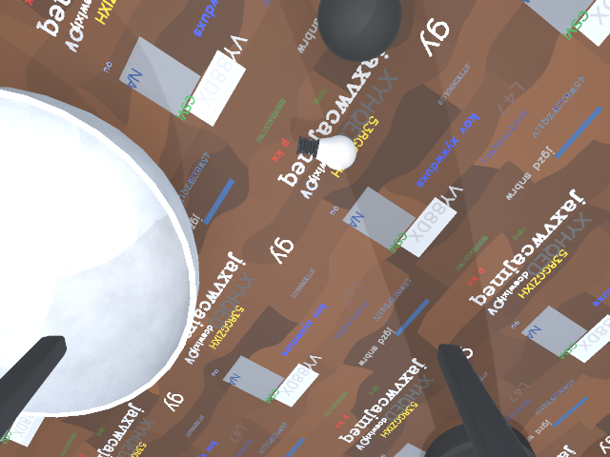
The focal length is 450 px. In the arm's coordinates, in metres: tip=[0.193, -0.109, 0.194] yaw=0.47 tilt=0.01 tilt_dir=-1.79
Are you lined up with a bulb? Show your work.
Bulb: at (330, 150)
Going straight down, the gripper lands at: (284, 172)
Error right in the picture: about 0.028 m
Error up in the picture: about 0.020 m
Picture right, in the arm's axes = (cos(yaw), sin(yaw)) = (cos(0.47), sin(0.47)) = (0.892, 0.453)
Picture up, in the arm's axes = (-sin(yaw), cos(yaw)) = (-0.453, 0.892)
Move = error right * picture right + error up * picture up = 0.028 * (0.892, 0.453) + 0.020 * (-0.453, 0.892) = (0.016, 0.031) m
New position = tip + move = (0.193, -0.109) + (0.016, 0.031) = (0.209, -0.078) m
Length of the move = sqrt(0.016^2 + 0.031^2) = 0.035 m
Lined up (within 0.02 m)? 0.035 >= 0.02, so no
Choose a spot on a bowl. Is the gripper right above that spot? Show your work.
Bowl: at (89, 256)
Going straight down, the gripper lands at: (284, 172)
Error right in the picture: about -0.130 m
Error up in the picture: about -0.061 m
Picture right, in the arm's axes = (cos(yaw), sin(yaw)) = (cos(0.47), sin(0.47)) = (0.892, 0.453)
Picture up, in the arm's axes = (-sin(yaw), cos(yaw)) = (-0.453, 0.892)
Move = error right * picture right + error up * picture up = -0.130 * (0.892, 0.453) + (-0.061) * (-0.453, 0.892) = (-0.088, -0.113) m
New position = tip + move = (0.193, -0.109) + (-0.088, -0.113) = (0.105, -0.222) m
Length of the move = sqrt((-0.088)^2 + (-0.113)^2) = 0.143 m
Lined up (within 0.02 m)? 0.143 >= 0.02, so no
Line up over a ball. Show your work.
Ball: at (358, 27)
Going straight down, the gripper lands at: (284, 172)
Error right in the picture: about 0.036 m
Error up in the picture: about 0.085 m
Picture right, in the arm's axes = (cos(yaw), sin(yaw)) = (cos(0.47), sin(0.47)) = (0.892, 0.453)
Picture up, in the arm's axes = (-sin(yaw), cos(yaw)) = (-0.453, 0.892)
Move = error right * picture right + error up * picture up = 0.036 * (0.892, 0.453) + 0.085 * (-0.453, 0.892) = (-0.006, 0.092) m
New position = tip + move = (0.193, -0.109) + (-0.006, 0.092) = (0.187, -0.017) m
Length of the move = sqrt((-0.006)^2 + 0.092^2) = 0.092 m
Lined up already (within 0.02 m)? 0.092 >= 0.02, so no
